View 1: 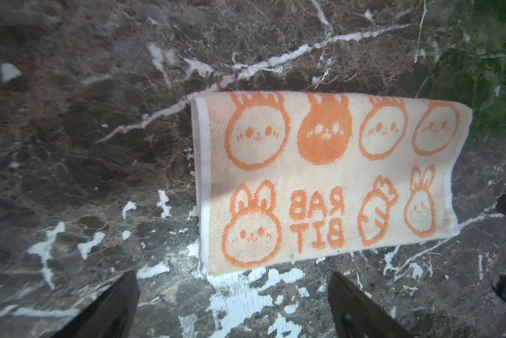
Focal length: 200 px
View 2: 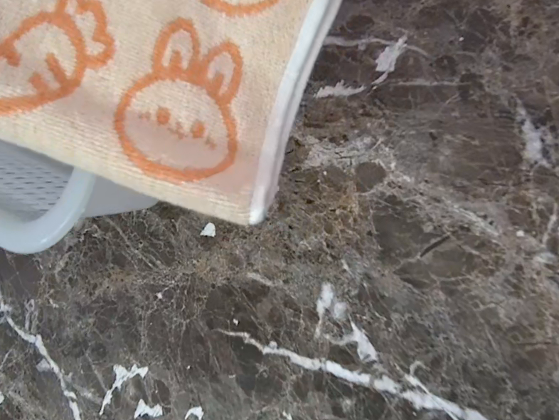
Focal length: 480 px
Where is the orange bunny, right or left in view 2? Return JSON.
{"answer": "left"}
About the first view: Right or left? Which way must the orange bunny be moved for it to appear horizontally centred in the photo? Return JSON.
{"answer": "left"}
